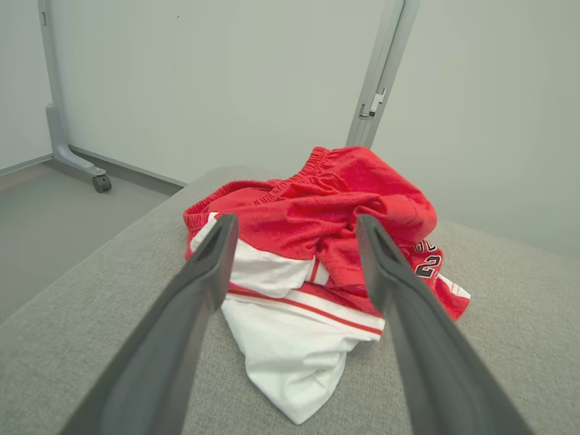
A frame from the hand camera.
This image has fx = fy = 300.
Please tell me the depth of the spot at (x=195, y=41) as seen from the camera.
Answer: around 0.697 meters
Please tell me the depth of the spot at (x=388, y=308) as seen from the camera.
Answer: around 0.080 meters
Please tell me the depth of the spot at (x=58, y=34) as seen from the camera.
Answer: around 0.793 meters
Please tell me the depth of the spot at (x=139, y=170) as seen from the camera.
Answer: around 0.970 meters
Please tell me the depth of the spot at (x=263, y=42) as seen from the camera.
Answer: around 0.655 meters
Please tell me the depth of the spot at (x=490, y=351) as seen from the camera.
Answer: around 0.243 meters
